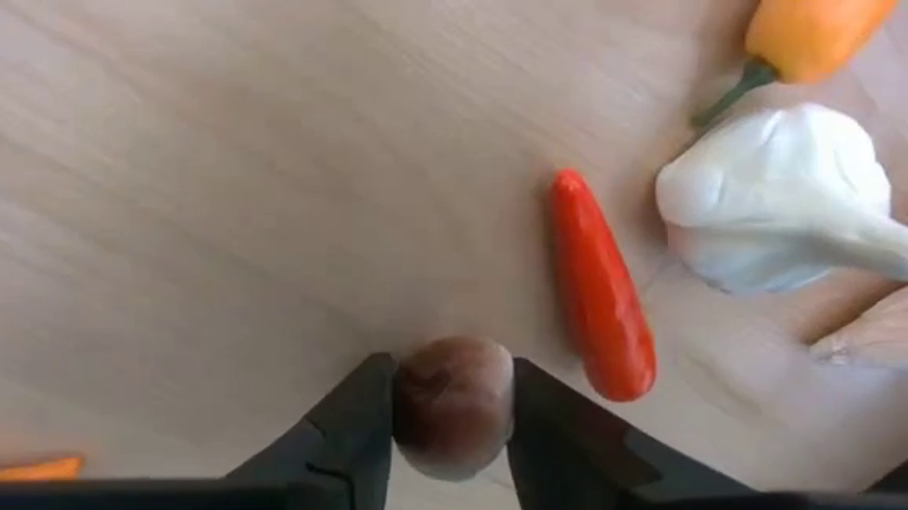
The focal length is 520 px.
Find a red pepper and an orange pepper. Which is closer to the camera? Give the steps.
Red pepper: pixel (604, 313), depth ~ 10.2 cm
Orange pepper: pixel (807, 33), depth ~ 8.1 cm
Compare the depths: 8.1 < 10.2
Answer: orange pepper
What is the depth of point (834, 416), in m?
0.145
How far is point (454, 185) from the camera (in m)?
0.096
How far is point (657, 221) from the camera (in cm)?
10.6
